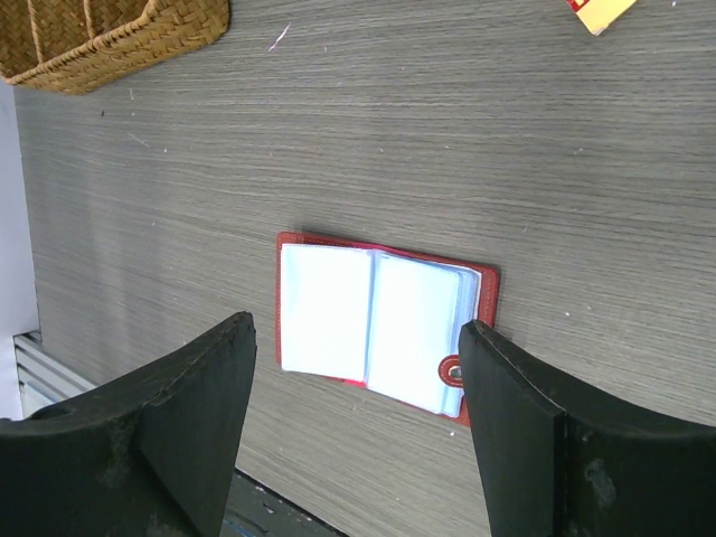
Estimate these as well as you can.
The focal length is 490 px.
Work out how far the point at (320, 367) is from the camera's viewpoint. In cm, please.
around 34.6 centimetres
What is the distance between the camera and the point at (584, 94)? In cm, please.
around 23.7 centimetres
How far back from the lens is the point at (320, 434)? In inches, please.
around 15.2 inches
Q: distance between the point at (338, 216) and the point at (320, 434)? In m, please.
around 0.177 metres
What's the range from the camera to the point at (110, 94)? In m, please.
around 0.463 metres
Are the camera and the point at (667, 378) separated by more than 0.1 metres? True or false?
true
